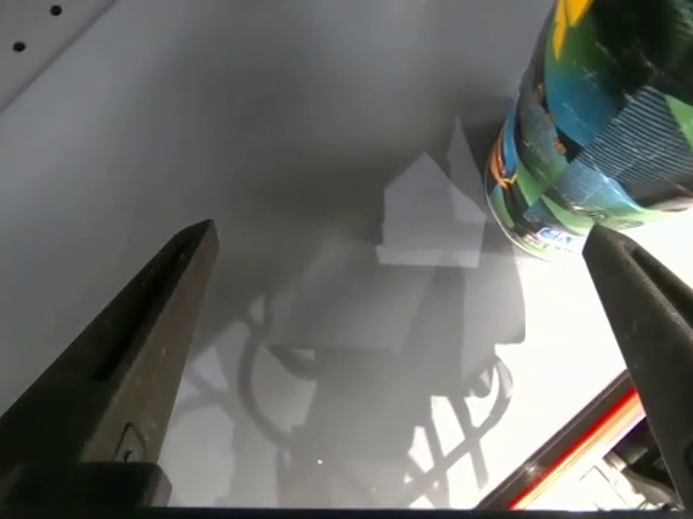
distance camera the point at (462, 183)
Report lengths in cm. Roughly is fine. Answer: 20 cm
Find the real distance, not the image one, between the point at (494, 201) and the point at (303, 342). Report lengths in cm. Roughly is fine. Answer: 10 cm
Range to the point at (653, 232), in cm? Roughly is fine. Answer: 18 cm
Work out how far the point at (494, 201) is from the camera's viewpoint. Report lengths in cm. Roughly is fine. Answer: 18 cm
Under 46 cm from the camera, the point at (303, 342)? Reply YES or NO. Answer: YES
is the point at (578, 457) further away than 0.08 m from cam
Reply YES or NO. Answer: YES
